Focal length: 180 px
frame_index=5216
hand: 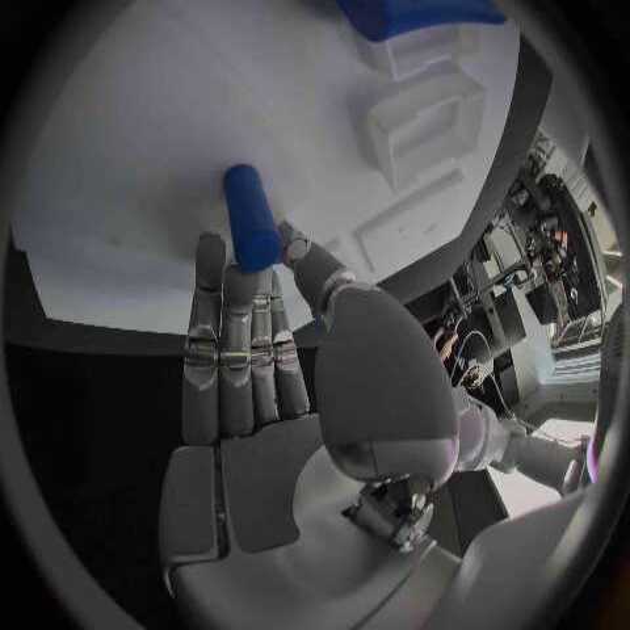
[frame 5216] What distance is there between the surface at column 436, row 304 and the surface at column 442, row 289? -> 11.0 cm.
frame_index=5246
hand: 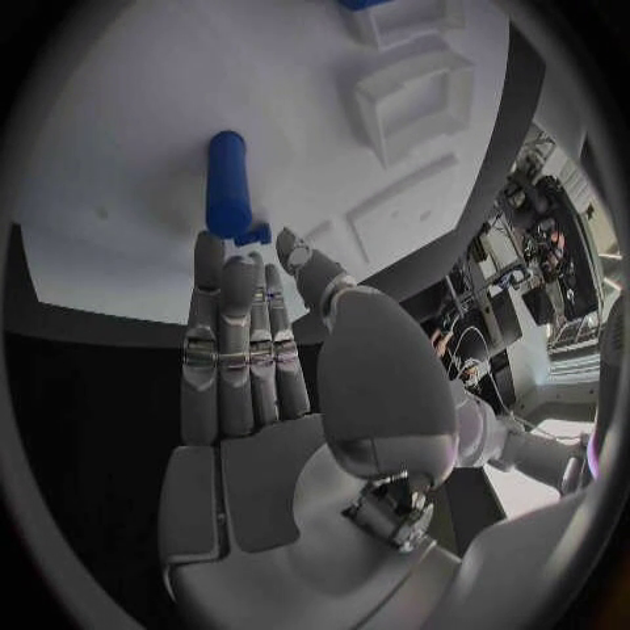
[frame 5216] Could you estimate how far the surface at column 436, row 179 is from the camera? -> 11.1 cm.
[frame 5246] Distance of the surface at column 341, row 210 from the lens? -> 14.1 cm.
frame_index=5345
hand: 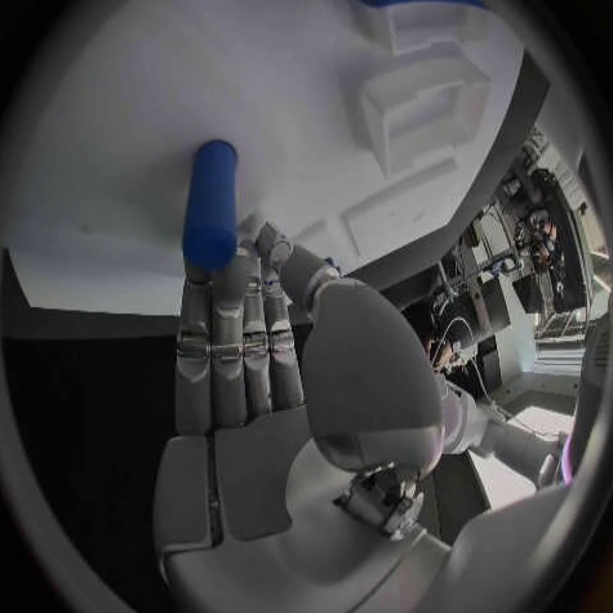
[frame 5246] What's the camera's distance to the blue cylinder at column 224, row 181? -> 4.9 cm.
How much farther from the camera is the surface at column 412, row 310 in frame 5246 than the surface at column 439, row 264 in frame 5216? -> 98.7 cm.
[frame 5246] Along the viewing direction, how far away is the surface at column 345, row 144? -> 9.0 cm.
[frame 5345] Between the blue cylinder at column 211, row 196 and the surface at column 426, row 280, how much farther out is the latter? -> 120.2 cm.
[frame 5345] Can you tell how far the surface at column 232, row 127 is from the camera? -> 5.7 cm.
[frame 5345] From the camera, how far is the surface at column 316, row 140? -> 7.6 cm.
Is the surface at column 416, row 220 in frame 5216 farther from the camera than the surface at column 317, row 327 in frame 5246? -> Nope.
